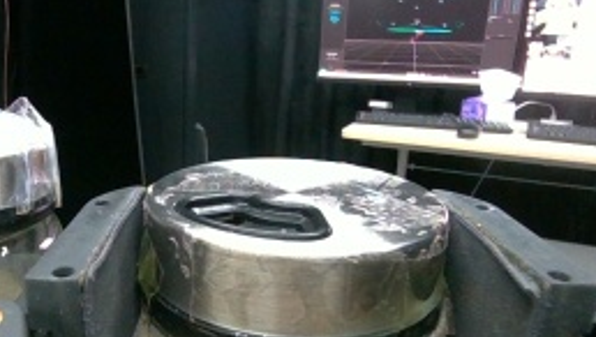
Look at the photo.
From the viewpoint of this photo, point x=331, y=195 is 3.7 inches away.
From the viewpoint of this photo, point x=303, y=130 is 82.6 inches away.
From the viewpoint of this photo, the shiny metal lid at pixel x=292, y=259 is 2.7 inches away.
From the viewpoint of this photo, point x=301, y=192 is 3.7 inches away.
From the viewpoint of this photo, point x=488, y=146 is 52.2 inches away.
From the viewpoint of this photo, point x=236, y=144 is 75.4 inches away.
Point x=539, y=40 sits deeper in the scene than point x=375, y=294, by 58.9 inches.
